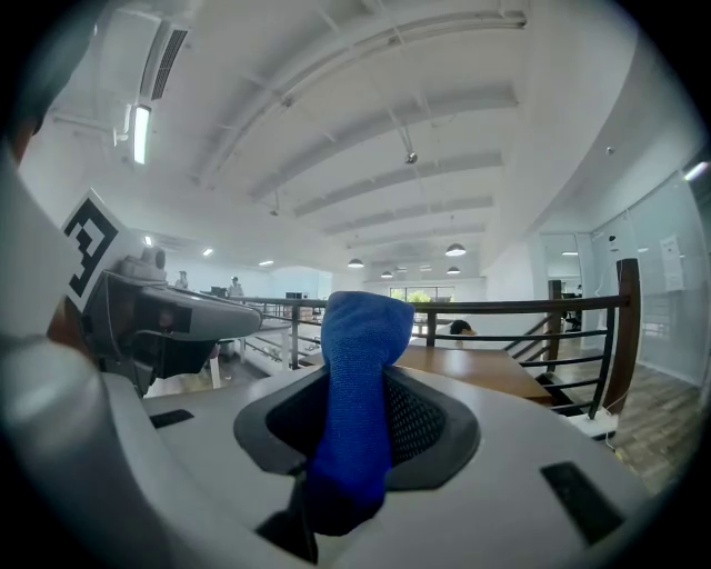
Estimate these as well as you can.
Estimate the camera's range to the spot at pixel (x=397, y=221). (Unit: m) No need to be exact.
4.7
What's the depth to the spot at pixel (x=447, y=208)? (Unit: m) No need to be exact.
3.8
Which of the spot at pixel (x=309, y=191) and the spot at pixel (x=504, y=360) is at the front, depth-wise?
spot at pixel (x=504, y=360)
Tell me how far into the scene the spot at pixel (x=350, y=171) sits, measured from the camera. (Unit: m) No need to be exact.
3.1
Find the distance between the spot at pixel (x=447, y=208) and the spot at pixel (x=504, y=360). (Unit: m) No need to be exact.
4.3
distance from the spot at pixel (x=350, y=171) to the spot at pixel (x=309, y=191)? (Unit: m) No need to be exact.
1.2
